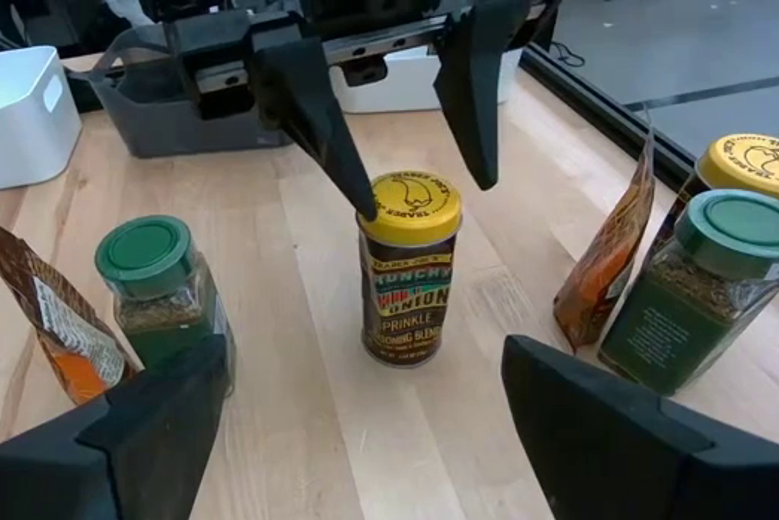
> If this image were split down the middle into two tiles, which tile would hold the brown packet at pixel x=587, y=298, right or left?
Right
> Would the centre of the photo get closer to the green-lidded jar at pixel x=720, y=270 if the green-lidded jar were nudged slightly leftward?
Yes
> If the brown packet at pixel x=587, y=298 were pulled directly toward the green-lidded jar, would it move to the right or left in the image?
Right
